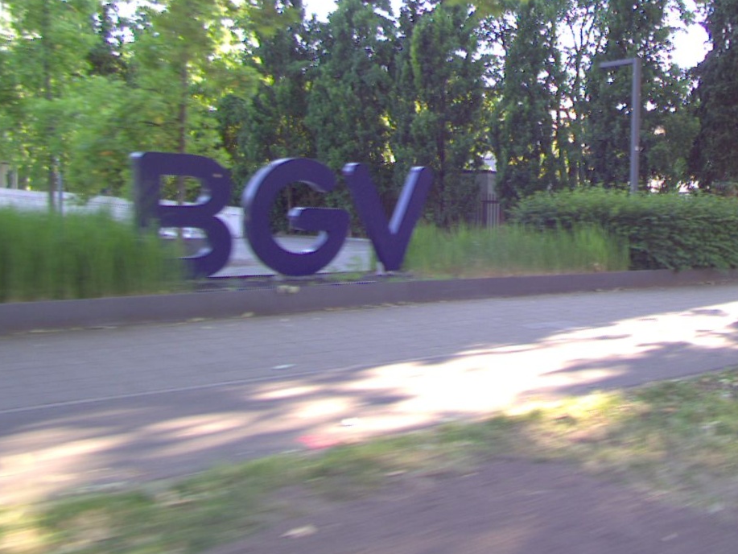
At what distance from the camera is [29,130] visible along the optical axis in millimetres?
20564

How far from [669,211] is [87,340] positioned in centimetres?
1013

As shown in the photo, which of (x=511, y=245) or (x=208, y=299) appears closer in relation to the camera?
(x=208, y=299)

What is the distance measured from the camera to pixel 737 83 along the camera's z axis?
24463 mm

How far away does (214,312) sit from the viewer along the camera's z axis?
31.0ft

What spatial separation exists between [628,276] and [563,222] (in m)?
1.76

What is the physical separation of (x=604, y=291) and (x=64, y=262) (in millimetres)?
7685

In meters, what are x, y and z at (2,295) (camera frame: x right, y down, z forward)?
(-3.58, 0.17, 8.55)

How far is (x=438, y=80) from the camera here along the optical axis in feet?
90.7

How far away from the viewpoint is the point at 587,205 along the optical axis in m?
14.4

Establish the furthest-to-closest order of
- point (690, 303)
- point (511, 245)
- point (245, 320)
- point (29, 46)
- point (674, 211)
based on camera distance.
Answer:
1. point (29, 46)
2. point (674, 211)
3. point (511, 245)
4. point (690, 303)
5. point (245, 320)

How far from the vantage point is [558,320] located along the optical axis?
30.0ft

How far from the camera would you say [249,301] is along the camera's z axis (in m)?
9.68

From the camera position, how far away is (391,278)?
1085 cm

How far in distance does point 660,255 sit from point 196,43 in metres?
9.04

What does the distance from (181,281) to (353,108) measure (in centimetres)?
2099

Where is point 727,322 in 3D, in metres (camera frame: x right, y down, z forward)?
(4.34, 0.54, 9.19)

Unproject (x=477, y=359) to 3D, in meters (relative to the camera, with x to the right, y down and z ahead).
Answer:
(0.97, 0.70, 7.02)

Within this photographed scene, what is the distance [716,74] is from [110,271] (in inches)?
907

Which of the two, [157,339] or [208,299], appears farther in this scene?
[208,299]

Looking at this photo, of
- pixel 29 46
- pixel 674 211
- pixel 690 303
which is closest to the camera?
pixel 690 303

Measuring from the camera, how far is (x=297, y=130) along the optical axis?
124 ft

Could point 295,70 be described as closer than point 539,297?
No
